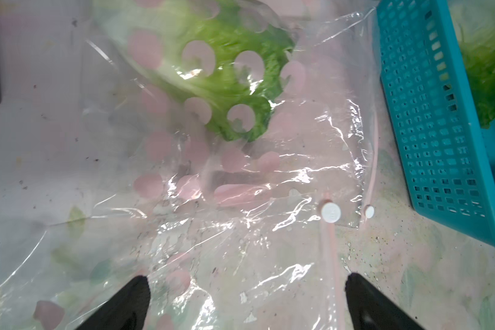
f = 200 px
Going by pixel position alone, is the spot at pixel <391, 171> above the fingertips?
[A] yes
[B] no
[A]
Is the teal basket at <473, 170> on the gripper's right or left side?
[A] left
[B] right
[B]
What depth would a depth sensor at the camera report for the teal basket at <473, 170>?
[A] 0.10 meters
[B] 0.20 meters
[B]
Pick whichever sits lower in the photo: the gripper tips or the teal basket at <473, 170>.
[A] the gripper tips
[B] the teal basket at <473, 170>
[A]
